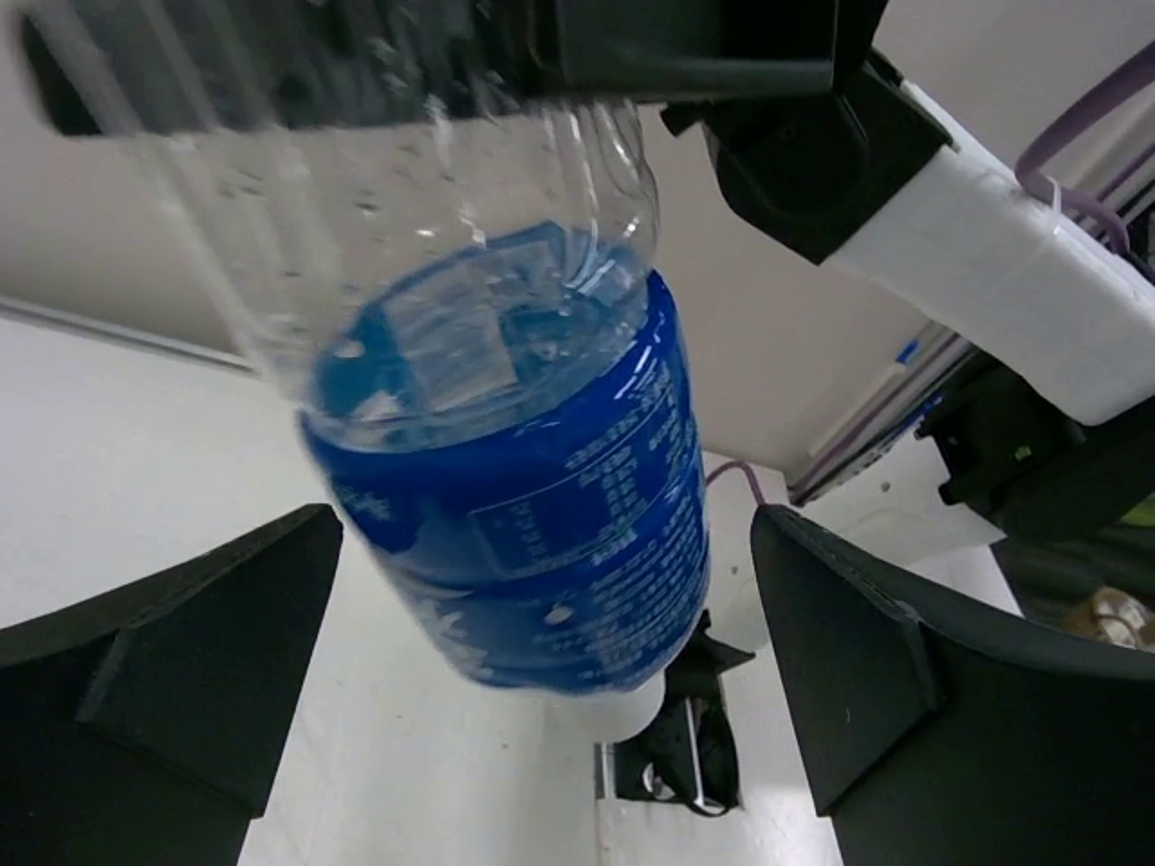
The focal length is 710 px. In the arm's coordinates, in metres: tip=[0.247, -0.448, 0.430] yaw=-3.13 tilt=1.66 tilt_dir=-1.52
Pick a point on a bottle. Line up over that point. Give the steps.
Bottle: pixel (547, 377)
Spot straight below the gripper: below the picture
Error right in the picture: about -0.019 m
Error up in the picture: about -0.022 m, after correcting for the viewing angle (in raw pixels, the point is above the landing spot)
Picture right, in the arm's axes = (cos(yaw), sin(yaw)) = (cos(-3.13), sin(-3.13)) = (-1.000, -0.012)
Picture up, in the arm's axes = (-sin(yaw), cos(yaw)) = (0.012, -1.000)
Move = error right * picture right + error up * picture up = -0.019 * (-1.000, -0.012) + (-0.022) * (0.012, -1.000) = (0.019, 0.022) m
New position = tip + move = (0.247, -0.448) + (0.019, 0.022) = (0.266, -0.426) m
Distance to move = sqrt(0.019^2 + 0.022^2) = 0.029 m
Already lined up (within 0.02 m)? 0.029 >= 0.02, so no
